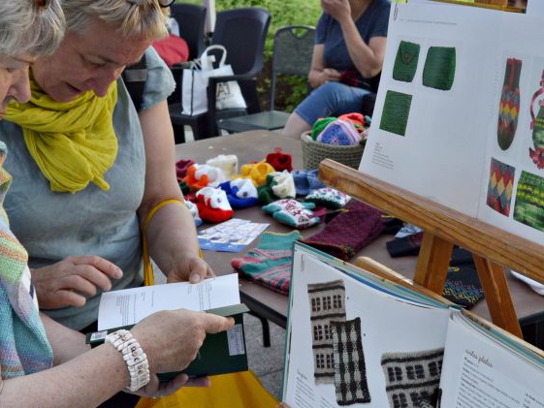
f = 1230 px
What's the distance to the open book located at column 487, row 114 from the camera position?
65.6 in
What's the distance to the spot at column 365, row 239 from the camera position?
110.9 in
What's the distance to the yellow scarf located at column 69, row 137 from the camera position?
77.9 in
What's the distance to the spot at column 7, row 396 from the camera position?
61.2 in
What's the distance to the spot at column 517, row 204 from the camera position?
62.6 in
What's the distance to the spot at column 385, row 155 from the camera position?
71.1 in
